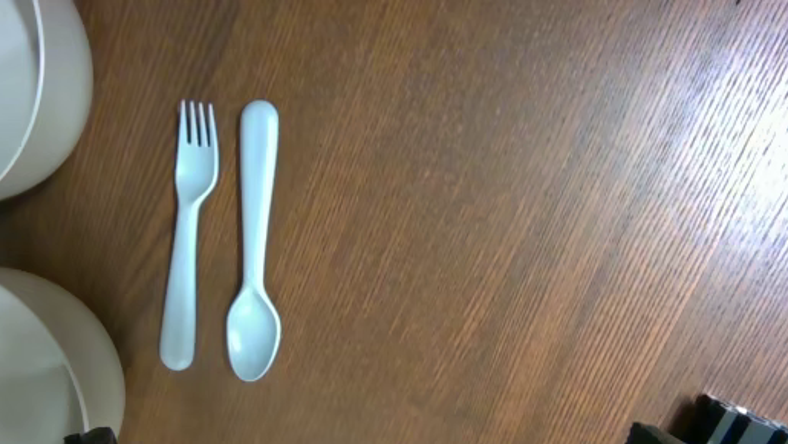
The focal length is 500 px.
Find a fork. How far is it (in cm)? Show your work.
Pixel: (196, 173)
Opposite edges: (179, 370), (201, 104)
Size in pixels = sqrt((201 - 179)^2 + (370 - 104)^2) = 267 px
Real size: about 15.9 cm
Depth = focal length * real size / size in pixels = 500 * 15.9 / 267 = 29.8 cm
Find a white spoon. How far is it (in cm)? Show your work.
Pixel: (253, 319)
Opposite edges: (253, 101), (253, 380)
Size in pixels = 380 - 101 = 279 px
Real size: about 16.2 cm
Depth = focal length * real size / size in pixels = 500 * 16.2 / 279 = 29.0 cm
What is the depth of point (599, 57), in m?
0.256
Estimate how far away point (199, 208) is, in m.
0.290
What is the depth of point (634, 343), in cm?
27.6
